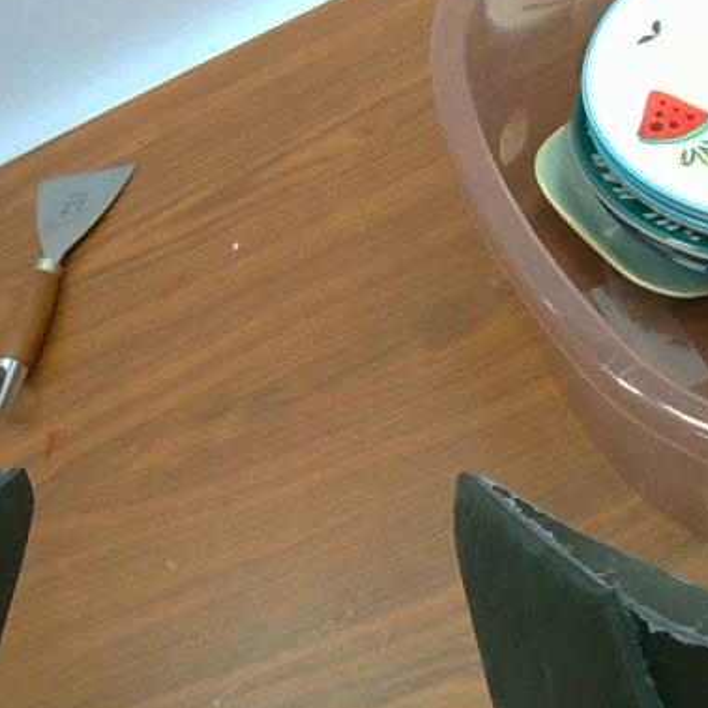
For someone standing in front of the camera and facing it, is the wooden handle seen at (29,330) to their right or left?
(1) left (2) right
2

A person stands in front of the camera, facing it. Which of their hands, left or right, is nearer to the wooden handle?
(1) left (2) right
2

